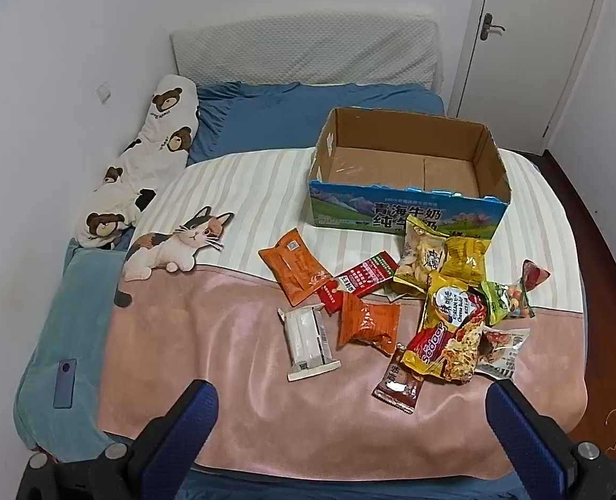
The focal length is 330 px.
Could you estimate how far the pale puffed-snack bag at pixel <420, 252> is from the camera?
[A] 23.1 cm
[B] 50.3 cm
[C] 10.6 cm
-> [B]
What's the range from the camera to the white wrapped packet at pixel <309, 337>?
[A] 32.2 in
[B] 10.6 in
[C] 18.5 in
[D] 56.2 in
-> [C]
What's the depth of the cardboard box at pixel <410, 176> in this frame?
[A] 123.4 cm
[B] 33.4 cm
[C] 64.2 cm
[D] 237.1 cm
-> [C]
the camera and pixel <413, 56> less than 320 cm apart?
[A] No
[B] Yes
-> [B]
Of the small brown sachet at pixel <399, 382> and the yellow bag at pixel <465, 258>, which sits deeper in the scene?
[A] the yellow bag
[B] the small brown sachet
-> [A]
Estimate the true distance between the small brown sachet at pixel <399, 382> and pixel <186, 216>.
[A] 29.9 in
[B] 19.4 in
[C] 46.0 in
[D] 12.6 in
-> [B]
